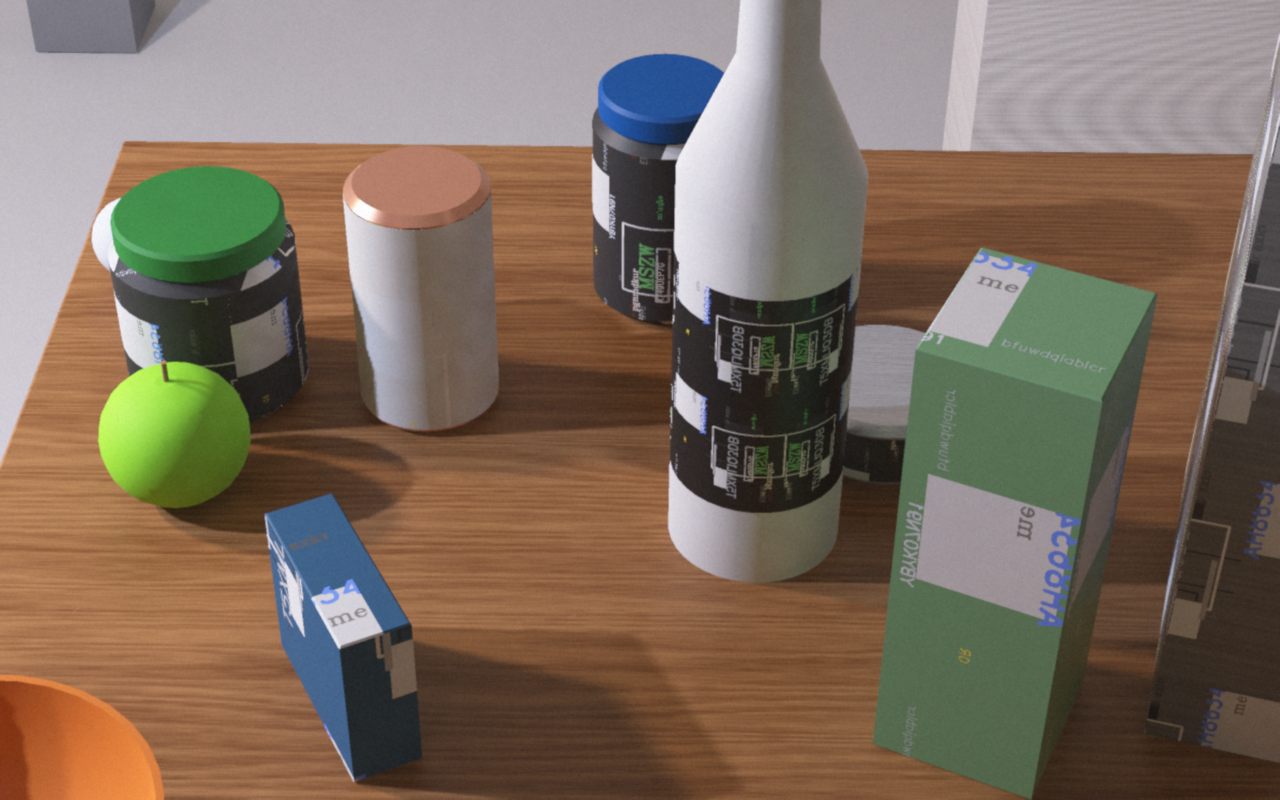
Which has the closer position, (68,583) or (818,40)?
(818,40)

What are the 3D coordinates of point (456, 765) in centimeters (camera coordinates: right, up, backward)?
(-7.3, -14.4, -84.7)

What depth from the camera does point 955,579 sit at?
78.7 cm

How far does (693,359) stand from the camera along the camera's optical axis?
2.869 ft

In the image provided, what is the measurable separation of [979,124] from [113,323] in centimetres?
134.2

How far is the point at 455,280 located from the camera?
37.74 inches

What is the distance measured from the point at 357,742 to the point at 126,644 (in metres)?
0.132

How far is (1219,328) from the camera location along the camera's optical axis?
2.944 feet

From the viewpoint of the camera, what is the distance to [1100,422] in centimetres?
72.2

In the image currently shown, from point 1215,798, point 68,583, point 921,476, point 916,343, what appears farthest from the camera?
point 916,343

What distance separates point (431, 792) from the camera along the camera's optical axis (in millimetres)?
836

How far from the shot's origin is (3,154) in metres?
2.691

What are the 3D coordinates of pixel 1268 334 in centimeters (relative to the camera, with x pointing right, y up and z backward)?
(21.6, 2.2, -73.5)

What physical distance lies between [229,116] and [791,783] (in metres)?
2.081

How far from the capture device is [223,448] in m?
0.940

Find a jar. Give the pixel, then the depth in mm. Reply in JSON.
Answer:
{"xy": [211, 281], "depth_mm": 961}

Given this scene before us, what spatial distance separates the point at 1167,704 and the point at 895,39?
86.15 inches
